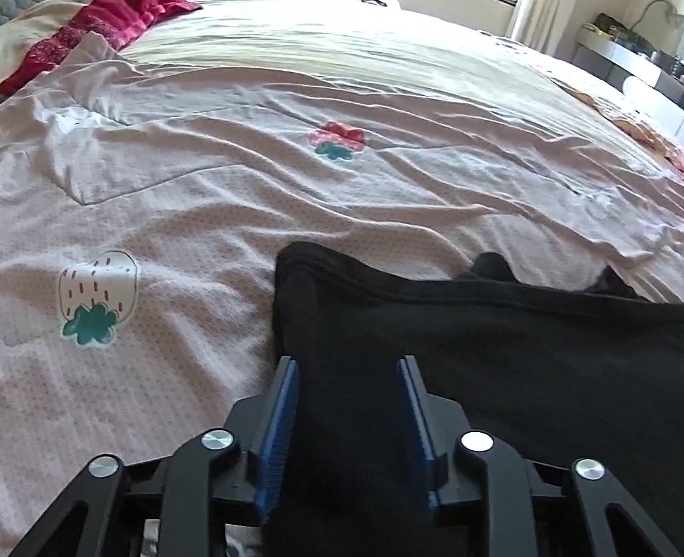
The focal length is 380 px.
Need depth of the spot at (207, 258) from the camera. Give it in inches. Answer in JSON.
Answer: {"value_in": 9.1}
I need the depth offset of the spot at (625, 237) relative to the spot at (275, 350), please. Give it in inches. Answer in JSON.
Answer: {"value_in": 6.6}
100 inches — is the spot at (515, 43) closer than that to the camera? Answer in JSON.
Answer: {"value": true}
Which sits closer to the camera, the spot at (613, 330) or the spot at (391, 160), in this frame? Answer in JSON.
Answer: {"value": "spot at (613, 330)"}
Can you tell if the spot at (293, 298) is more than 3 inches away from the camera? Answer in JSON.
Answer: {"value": true}
